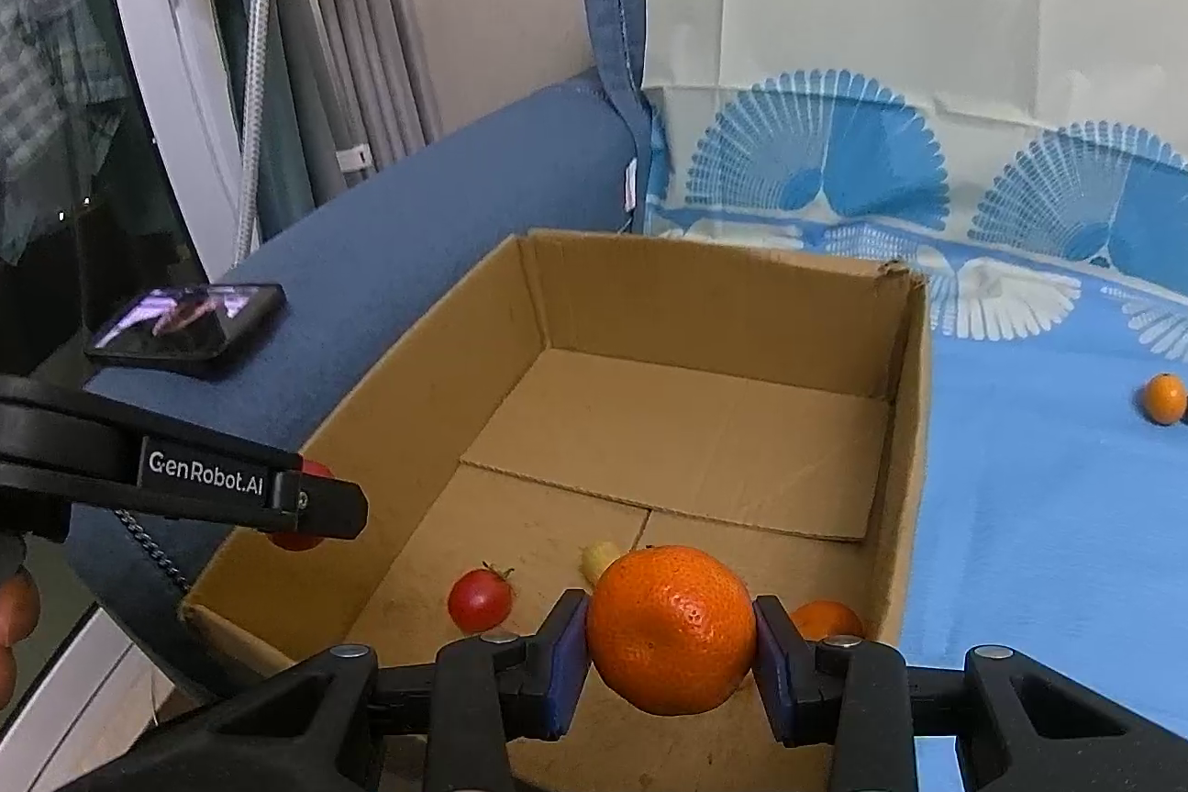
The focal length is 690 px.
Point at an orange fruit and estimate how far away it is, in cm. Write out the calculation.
Position in the image: (671, 618)
Edge pixels: (671, 545), (671, 715)
Apparent size = 715 - 545 = 170 px
Physical size ≈ 3.3 cm
Distance from the camera = focal length * physical size / apparent size = 690 * 3.3 / 170 = 13.4 cm
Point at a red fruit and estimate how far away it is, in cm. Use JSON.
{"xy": [482, 596], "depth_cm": 33.9}
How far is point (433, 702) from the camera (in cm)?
7.7
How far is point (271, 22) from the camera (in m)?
0.599
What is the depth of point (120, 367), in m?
0.331
